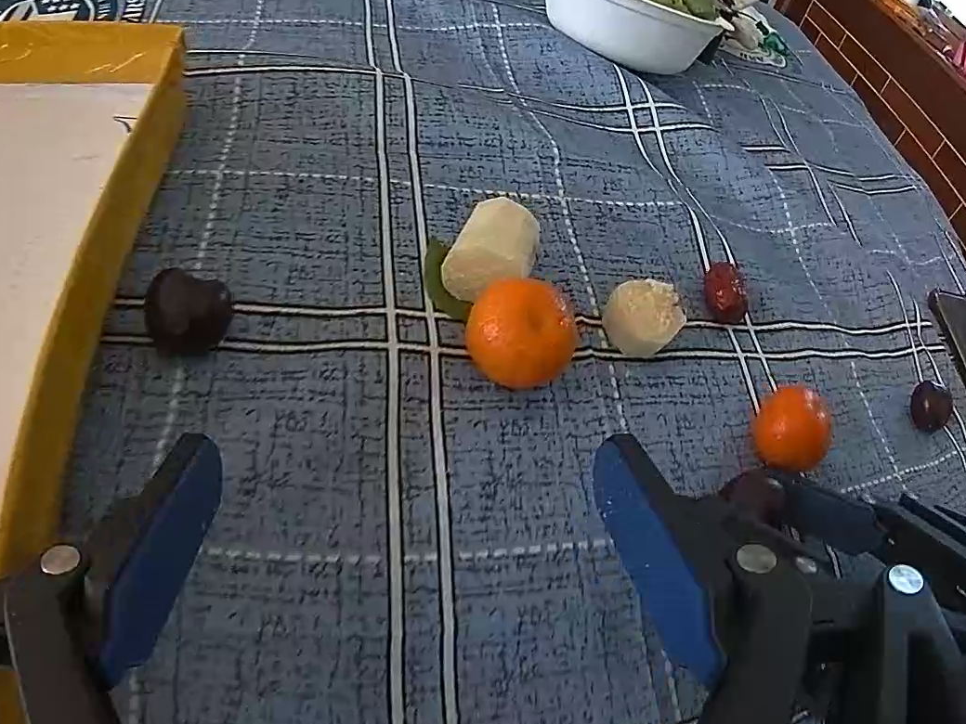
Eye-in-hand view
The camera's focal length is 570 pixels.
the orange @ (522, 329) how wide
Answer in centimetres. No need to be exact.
I'd say 4cm.
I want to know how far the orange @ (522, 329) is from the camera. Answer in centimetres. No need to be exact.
The orange @ (522, 329) sits about 18cm away.
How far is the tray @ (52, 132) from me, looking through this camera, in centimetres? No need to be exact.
Approximately 23cm.
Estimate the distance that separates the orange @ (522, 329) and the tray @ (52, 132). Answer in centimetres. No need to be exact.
approx 23cm
